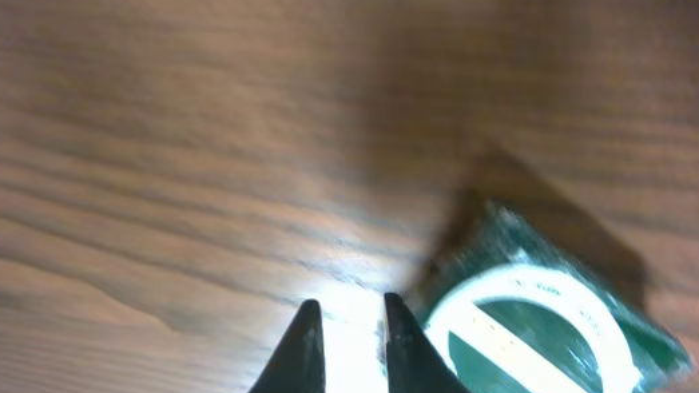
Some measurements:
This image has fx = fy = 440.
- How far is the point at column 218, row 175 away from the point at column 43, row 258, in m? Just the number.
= 0.082
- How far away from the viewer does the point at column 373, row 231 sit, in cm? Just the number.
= 15.2
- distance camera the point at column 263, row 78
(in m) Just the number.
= 0.153
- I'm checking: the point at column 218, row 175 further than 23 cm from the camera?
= No
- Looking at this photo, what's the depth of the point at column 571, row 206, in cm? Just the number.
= 14.3
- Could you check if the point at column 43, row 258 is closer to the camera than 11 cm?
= No
